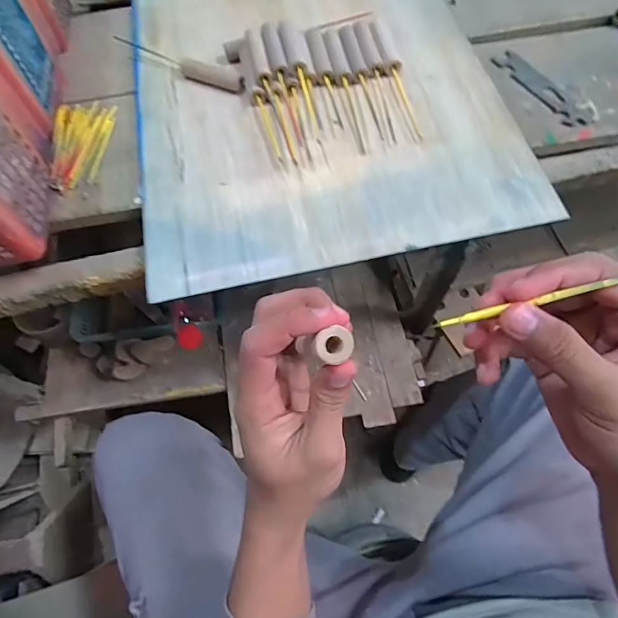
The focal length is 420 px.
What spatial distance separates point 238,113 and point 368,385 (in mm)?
443

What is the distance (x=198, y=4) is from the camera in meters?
0.56

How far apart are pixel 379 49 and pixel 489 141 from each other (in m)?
0.17

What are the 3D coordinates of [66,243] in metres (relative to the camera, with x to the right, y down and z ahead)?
(-0.469, -0.126, 0.815)

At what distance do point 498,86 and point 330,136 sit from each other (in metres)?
0.21

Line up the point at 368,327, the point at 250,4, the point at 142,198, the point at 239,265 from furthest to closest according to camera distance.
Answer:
1. the point at 368,327
2. the point at 250,4
3. the point at 142,198
4. the point at 239,265

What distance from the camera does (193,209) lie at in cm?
42.1

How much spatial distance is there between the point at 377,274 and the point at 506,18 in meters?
0.41

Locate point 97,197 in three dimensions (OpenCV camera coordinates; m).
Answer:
(-0.223, -0.118, 0.444)

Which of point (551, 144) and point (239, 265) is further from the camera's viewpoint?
point (551, 144)

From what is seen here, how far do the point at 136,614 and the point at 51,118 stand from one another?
50.9 centimetres

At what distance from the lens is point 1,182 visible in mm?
365

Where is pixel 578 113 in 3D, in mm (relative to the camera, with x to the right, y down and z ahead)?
(296, -215, 462)

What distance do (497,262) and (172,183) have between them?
538 millimetres

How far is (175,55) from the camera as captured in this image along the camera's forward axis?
523mm

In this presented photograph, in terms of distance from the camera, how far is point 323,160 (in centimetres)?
44.1

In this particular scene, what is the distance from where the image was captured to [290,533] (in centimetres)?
24.8

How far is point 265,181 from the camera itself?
432 mm

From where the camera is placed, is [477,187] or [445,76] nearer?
[477,187]

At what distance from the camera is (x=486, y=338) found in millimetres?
210

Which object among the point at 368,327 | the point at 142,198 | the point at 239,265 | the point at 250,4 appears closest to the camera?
the point at 239,265

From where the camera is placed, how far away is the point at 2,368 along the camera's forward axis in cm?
94.1
